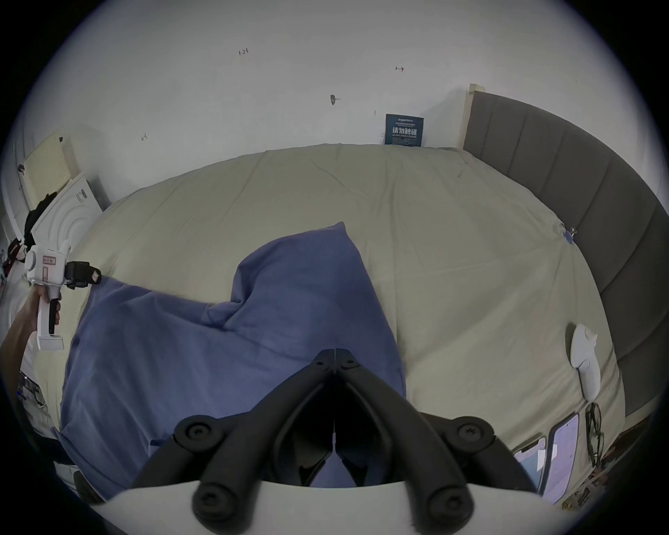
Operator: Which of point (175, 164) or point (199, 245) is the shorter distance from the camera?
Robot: point (199, 245)
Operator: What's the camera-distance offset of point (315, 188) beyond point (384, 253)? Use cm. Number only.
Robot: 13.1
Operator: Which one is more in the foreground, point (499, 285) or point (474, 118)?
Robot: point (499, 285)
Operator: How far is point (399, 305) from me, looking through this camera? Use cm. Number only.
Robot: 21.2
